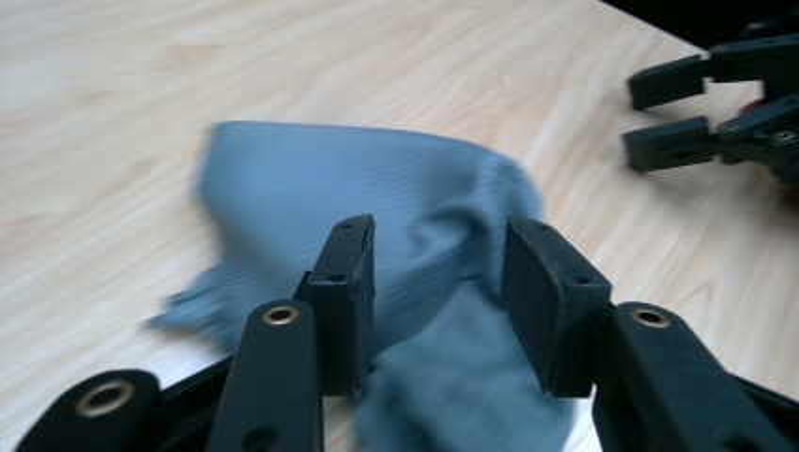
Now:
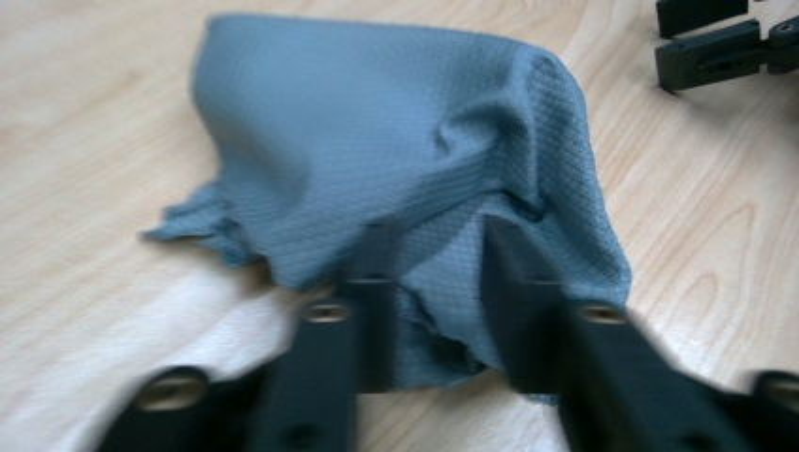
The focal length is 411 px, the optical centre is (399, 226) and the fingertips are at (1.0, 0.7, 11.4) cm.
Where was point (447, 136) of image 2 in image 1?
[422, 233]
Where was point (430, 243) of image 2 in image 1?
[409, 327]
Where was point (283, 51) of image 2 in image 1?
[278, 155]
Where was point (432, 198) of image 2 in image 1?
[407, 294]
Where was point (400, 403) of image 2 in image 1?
out of view
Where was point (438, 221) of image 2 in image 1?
[415, 309]
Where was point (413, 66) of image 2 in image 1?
[391, 168]
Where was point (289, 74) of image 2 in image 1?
[282, 177]
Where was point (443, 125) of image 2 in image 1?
[419, 222]
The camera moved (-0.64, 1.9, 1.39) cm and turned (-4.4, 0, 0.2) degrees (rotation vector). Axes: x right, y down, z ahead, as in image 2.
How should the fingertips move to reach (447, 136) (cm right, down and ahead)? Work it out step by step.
In image 1: (422, 233)
Lens distortion: small
With the camera's turn undone = (422, 233) rotated by (4.4, 0, -0.2) degrees = (422, 201)
Parallax in y = 201 - 136 = 65 px
Pixels from centre = 201 - 226 = -25 px
Depth = (focal length * move down - pixels from centre * move ahead) / parallax = (411 * 1.9 - (-25) * 1.39) / 65 = (780.9 - (-34.75)) / 65 = 815.65 / 65 = 12.5 cm
Right of the camera = (x - centre x) * depth / focal length = (447 - 399) * 12.5 / 411 = 1.5 cm
Down from the camera = (y - centre y) * depth / focal length = (136 - 226) * 12.5 / 411 = -2.7 cm
From the fingertips = (right, down, depth) - fingertips = (1.5, -2.7, 12.5) - (1.0, 0.7, 11.4) = (0.5, -3.4, 1.1) cm
Between the fingers? no
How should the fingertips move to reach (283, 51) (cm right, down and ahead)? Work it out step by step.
In image 1: (278, 155)
Lens distortion: small
With the camera's turn undone = (278, 155) rotated by (4.4, 0, -0.2) degrees = (276, 122)
Parallax in y = 122 - 51 = 71 px
Pixels from centre = 122 - 226 = -104 px
Depth = (focal length * move down - pixels from centre * move ahead) / parallax = (411 * 1.9 - (-104) * 1.39) / 71 = (780.9 - (-144.56)) / 71 = 925.46 / 71 = 13.0 cm
Right of the camera = (x - centre x) * depth / focal length = (283 - 399) * 13.0 / 411 = -3.7 cm
Down from the camera = (y - centre y) * depth / focal length = (51 - 226) * 13.0 / 411 = -5.5 cm
From the fingertips = (right, down, depth) - fingertips = (-3.7, -5.5, 13.0) - (1.0, 0.7, 11.4) = (-4.7, -6.2, 1.6) cm
Between the fingers? no
